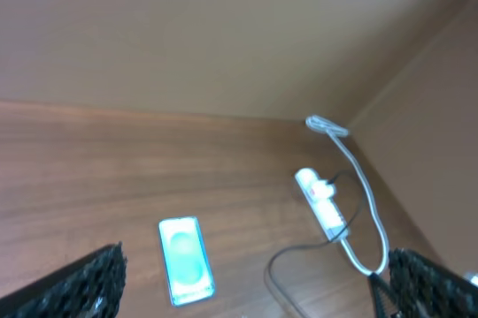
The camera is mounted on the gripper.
Question: I'd like the real length of the phone, please. No need to be exact. Reply in plain English.
Answer: 14 centimeters or so.

Question: Would the phone make it through a 3.7 centimeters-wide passage? True or false?
Answer: false

